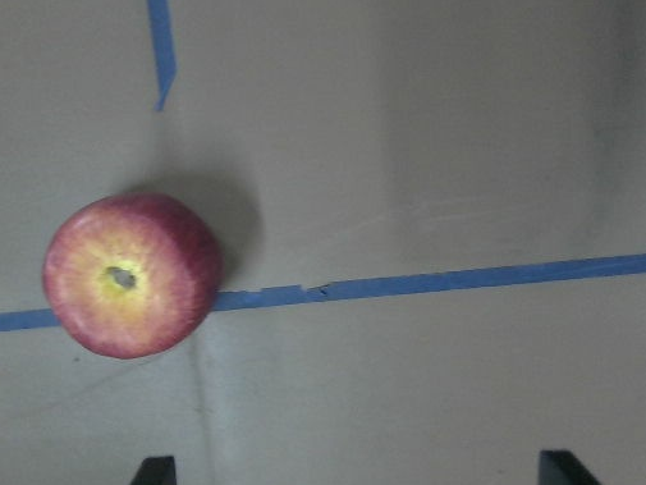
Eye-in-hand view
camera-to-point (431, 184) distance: 11.7 inches
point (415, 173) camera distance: 11.7 inches
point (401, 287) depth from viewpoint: 12.1 inches
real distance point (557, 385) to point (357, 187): 5.9 inches
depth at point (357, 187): 11.8 inches
